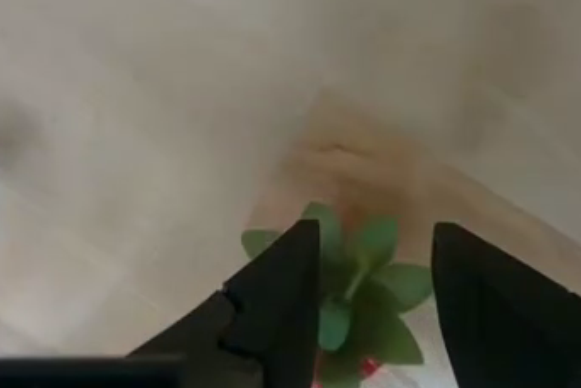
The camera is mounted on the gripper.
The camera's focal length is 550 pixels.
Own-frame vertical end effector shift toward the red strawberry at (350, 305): down
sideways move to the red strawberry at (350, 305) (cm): 0.5 to the left
